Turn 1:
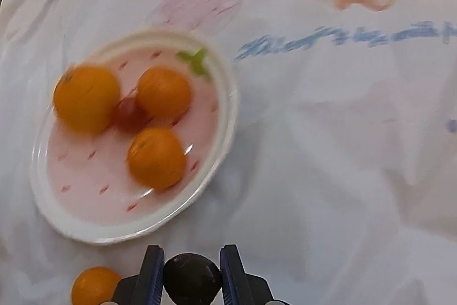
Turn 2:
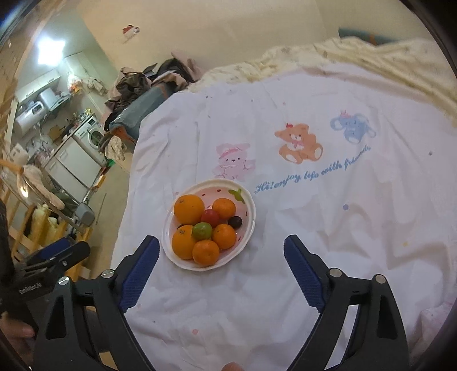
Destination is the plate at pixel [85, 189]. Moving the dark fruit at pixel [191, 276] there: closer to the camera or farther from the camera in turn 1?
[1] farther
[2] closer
[1]
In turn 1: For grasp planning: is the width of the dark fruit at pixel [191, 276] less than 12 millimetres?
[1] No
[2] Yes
[1]
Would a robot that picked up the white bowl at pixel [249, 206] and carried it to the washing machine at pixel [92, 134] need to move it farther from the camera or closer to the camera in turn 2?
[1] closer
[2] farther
[2]
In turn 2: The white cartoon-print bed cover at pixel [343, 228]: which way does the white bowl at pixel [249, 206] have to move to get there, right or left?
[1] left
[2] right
[2]
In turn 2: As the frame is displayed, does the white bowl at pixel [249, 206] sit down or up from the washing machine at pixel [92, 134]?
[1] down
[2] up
[1]
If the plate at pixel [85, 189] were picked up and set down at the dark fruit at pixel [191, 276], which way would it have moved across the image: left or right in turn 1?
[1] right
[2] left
[1]
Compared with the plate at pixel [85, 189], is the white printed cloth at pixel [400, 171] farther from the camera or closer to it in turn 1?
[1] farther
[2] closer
[2]
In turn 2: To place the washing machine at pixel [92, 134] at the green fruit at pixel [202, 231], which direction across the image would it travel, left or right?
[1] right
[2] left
[1]
